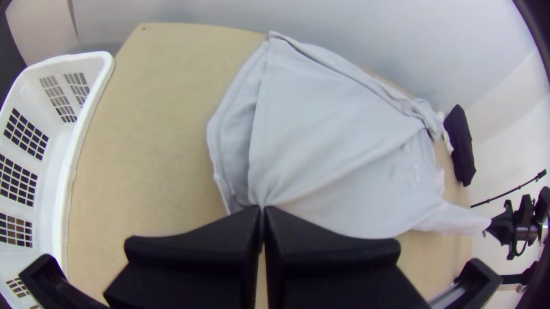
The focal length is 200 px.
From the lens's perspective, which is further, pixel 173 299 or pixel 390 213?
pixel 390 213

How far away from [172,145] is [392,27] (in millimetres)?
667

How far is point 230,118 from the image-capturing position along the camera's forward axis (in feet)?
0.90

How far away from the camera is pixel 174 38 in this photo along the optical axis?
31.4 centimetres

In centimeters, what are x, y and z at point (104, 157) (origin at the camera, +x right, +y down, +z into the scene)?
(-21.3, -0.1, 20.7)

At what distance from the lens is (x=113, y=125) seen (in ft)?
0.74

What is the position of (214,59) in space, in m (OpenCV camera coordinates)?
(-0.083, -0.177, 0.316)

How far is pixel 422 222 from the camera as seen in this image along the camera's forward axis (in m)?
0.31

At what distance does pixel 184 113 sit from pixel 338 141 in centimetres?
24.2

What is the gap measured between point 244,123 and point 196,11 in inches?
15.99

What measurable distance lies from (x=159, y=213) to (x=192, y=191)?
0.05 meters

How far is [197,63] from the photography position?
0.997ft

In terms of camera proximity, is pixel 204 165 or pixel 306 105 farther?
pixel 306 105

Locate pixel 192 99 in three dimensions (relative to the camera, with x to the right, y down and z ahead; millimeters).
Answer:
(-103, -87, 275)

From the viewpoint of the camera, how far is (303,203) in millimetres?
254

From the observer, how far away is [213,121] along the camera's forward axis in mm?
269

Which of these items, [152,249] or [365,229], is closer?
[152,249]

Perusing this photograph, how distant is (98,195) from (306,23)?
610 millimetres

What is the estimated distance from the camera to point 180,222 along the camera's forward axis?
0.21 meters

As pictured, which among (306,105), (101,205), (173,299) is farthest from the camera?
(306,105)

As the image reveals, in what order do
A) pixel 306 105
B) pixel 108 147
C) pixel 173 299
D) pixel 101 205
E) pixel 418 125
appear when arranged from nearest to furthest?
pixel 173 299
pixel 101 205
pixel 108 147
pixel 306 105
pixel 418 125

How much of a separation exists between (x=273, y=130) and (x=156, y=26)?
14.03 inches

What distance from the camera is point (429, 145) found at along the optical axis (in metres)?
0.41
